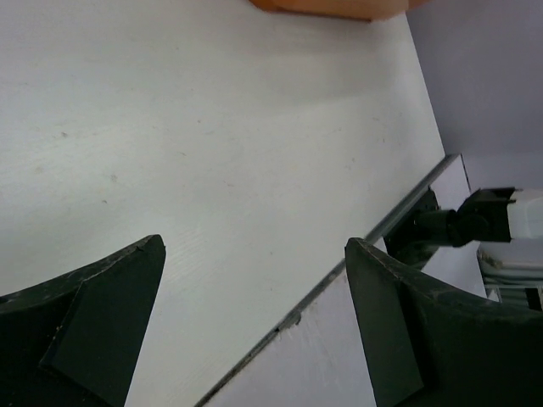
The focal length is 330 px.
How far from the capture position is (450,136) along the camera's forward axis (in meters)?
0.741

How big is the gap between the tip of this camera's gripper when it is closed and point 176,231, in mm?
158

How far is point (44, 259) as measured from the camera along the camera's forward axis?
0.737ft

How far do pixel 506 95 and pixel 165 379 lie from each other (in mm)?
757

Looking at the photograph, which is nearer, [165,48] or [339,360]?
[165,48]

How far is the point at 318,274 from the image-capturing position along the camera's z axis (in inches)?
15.98

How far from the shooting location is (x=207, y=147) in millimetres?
318

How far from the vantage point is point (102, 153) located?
255 mm

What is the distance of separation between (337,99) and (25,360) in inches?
18.21

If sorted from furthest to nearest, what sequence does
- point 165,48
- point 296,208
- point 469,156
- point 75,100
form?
point 469,156 → point 296,208 → point 165,48 → point 75,100

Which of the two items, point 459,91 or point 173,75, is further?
point 459,91

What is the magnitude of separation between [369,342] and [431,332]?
0.049 m

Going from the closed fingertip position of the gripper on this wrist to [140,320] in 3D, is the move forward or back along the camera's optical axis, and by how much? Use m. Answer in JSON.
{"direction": "back", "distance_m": 0.025}

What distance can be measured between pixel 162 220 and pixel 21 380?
21.9 centimetres

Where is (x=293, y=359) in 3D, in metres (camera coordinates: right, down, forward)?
(0.032, 0.168, 0.364)

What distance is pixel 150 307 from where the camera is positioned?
137 mm

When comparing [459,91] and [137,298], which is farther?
[459,91]

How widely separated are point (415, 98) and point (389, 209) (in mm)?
249

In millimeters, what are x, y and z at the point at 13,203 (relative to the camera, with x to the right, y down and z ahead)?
(-165, -2, 216)

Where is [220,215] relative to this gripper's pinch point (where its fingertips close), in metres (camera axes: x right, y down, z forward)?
(-0.038, -0.008, 0.172)

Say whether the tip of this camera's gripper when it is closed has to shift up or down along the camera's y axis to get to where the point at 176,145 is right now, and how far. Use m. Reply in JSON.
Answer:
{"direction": "up", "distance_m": 0.072}

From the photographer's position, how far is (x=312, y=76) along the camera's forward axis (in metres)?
0.433

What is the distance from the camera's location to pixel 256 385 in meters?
0.329

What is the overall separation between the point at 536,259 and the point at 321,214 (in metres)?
0.629

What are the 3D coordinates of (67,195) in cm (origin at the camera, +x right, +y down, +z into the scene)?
(-14.2, -0.8, 23.7)

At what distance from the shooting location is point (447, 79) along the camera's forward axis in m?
0.693

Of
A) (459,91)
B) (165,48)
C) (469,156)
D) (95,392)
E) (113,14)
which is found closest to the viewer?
(95,392)
